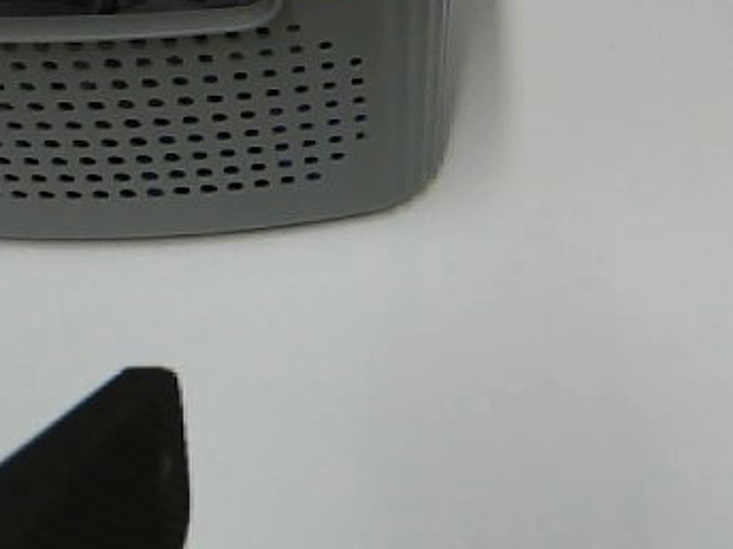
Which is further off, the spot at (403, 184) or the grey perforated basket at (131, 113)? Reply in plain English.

Depth comparison of the spot at (403, 184) and the grey perforated basket at (131, 113): the farther is the spot at (403, 184).

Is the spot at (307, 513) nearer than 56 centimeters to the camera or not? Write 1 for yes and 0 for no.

1

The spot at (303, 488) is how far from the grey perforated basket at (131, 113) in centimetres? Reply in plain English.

As the crow flies, the grey perforated basket at (131, 113) to the spot at (303, 488) is 14.8 centimeters.

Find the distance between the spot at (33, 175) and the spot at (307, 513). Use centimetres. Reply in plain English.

The spot at (307, 513) lies at a distance from the spot at (33, 175) of about 16.5 centimeters.

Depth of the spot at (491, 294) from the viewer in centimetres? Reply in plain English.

The spot at (491, 294) has a depth from the camera of 43.7 centimeters.

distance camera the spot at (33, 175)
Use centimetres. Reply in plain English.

The range from the camera to the spot at (33, 175) is 41.9 centimeters.

